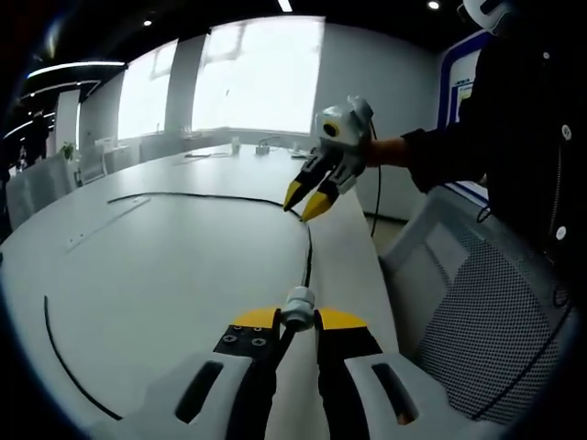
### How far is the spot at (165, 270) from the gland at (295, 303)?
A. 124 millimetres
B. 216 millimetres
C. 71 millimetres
B

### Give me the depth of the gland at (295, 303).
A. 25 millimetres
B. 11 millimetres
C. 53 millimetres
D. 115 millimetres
D

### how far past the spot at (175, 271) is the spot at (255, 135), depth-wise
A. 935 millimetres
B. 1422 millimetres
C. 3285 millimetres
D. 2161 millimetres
D

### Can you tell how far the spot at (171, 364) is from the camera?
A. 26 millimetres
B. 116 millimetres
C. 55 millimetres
B

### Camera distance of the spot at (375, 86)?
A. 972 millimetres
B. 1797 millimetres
B

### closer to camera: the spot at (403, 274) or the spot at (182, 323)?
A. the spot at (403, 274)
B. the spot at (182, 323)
B

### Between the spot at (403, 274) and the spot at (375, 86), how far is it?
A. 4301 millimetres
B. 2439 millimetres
B

